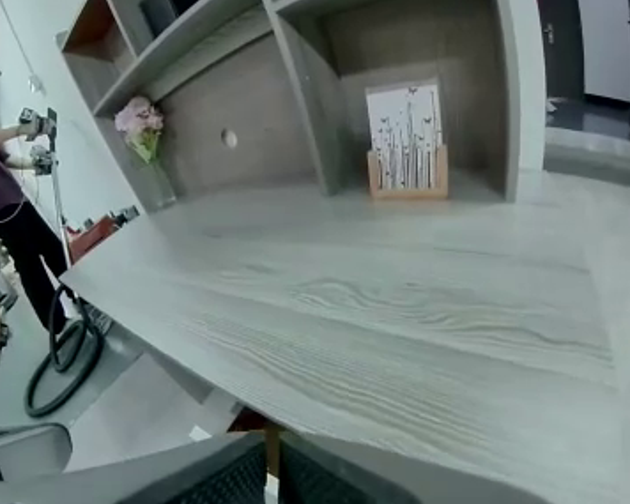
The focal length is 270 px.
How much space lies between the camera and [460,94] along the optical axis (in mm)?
363

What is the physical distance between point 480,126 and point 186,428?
1.226 meters

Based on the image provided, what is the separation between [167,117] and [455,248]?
2.466 feet

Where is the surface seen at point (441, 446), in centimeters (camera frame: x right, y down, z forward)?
(6.9, 9.5, 11.1)

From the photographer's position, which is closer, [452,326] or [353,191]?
[452,326]

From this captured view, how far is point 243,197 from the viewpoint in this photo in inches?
21.36

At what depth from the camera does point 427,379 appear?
0.476 ft

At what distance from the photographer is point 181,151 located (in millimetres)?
695

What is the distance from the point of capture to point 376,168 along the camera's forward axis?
0.366 meters

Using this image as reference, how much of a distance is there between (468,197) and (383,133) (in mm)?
133

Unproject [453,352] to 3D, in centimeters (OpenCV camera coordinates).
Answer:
(9.0, 6.1, 15.6)

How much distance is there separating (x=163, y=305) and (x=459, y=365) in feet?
0.979

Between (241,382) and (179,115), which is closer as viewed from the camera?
(241,382)

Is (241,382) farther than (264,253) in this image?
No

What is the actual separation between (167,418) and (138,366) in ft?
0.895

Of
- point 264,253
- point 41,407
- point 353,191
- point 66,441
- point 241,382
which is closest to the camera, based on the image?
point 66,441

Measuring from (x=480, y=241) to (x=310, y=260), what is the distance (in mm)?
169

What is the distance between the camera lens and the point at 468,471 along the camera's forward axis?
97mm

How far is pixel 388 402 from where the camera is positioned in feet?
0.454

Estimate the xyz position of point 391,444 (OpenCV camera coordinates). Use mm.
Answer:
(44, 98, 117)

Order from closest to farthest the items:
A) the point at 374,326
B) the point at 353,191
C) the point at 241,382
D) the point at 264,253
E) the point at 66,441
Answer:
the point at 66,441 → the point at 241,382 → the point at 374,326 → the point at 264,253 → the point at 353,191

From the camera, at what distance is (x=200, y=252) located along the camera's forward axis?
0.373 metres

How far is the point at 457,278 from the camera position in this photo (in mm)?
211
